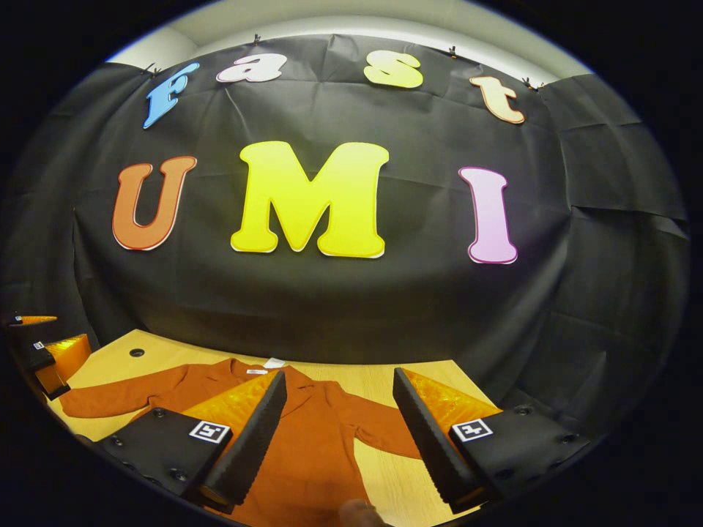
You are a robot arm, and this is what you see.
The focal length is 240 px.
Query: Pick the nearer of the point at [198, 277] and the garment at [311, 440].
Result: garment at [311, 440]
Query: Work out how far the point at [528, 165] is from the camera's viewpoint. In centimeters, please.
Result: 61.8
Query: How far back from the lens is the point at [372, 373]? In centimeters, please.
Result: 58.4
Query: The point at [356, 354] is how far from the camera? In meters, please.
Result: 0.622
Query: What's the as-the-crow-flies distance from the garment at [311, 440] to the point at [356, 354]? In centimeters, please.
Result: 33.8
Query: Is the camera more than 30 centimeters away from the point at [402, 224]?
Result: yep
